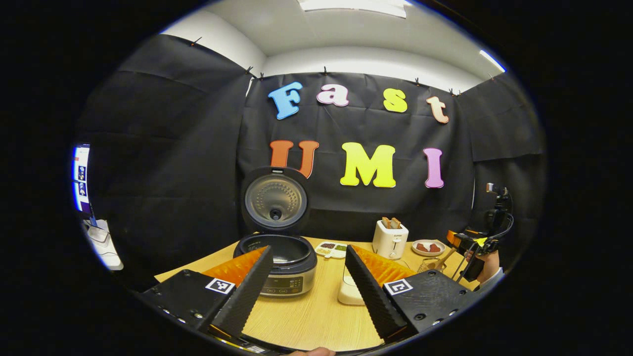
1. Report the depth value at the spot at pixel [293, 120].
About 99.2 centimetres
2. What depth would a depth sensor at the camera report for the spot at pixel [367, 242]?
About 87.5 centimetres
3. Check whether the distance from the camera to the spot at pixel [446, 179] is below 200 centimetres. (Y/N)
Y
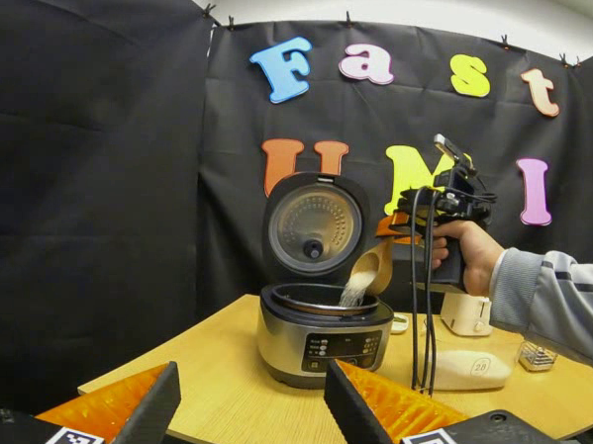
4. Report the depth value at the spot at pixel [382, 65].
About 113.2 centimetres
5. What depth would a depth sensor at the camera report for the spot at pixel [122, 359]?
About 82.2 centimetres
6. Check whether the distance from the camera to the spot at pixel [370, 113] is below 70 centimetres. (Y/N)
N
